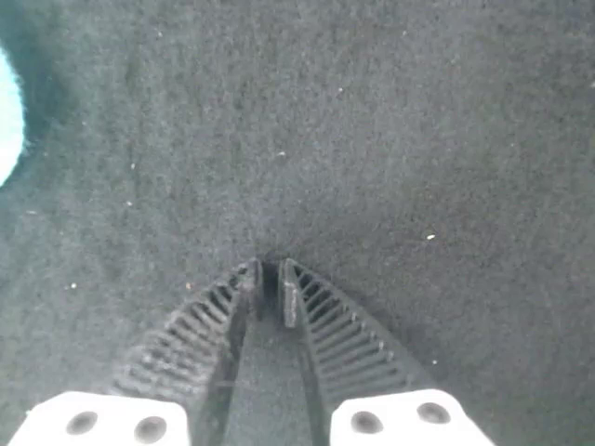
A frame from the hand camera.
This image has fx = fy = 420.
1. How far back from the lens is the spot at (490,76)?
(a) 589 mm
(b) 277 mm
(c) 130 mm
(c)
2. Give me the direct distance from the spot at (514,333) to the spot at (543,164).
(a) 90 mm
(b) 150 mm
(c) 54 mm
(c)
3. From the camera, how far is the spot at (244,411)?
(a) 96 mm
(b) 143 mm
(b)
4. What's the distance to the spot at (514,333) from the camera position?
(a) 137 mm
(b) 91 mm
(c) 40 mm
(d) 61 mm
(a)
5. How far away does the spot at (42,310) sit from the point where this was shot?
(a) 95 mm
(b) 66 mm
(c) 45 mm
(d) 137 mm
(d)
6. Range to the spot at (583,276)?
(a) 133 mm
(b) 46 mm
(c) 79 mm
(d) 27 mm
(a)
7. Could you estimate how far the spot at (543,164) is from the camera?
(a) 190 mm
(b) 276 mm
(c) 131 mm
(c)
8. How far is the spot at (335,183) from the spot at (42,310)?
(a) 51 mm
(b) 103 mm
(b)
